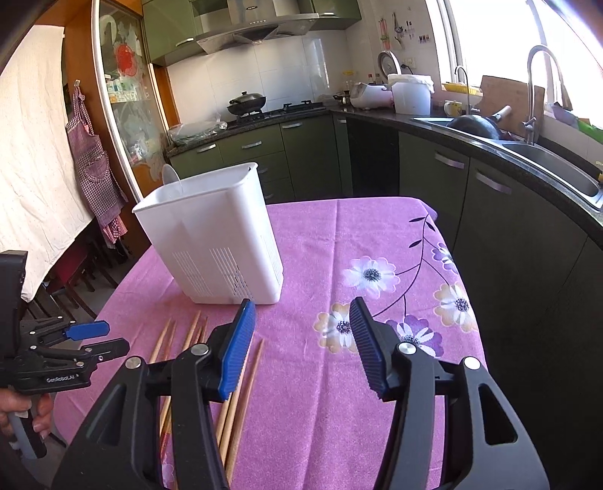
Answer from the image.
Is the point at (186,122) more distant from the camera than 1.3 m?
(A) No
(B) Yes
-> B
Is the point at (151,302) more distant from the camera than 0.19 m?
(A) No
(B) Yes
-> B
Is the point at (239,150) more distant from the camera than 3 m?
(A) No
(B) Yes
-> A
Is the point at (121,294) more distant from the camera than 0.1 m?
(A) Yes
(B) No
-> A
Is the point at (324,123) more distant from the camera than 1 m?
(A) Yes
(B) No
-> A
